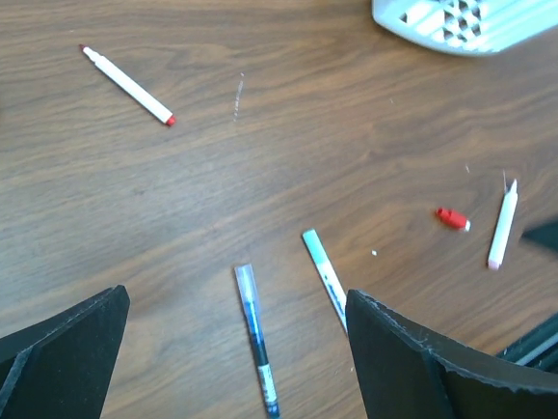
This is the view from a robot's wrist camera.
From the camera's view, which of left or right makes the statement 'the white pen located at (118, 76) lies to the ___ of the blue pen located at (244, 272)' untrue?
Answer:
Right
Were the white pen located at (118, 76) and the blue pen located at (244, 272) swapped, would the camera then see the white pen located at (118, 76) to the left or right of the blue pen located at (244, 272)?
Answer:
Right
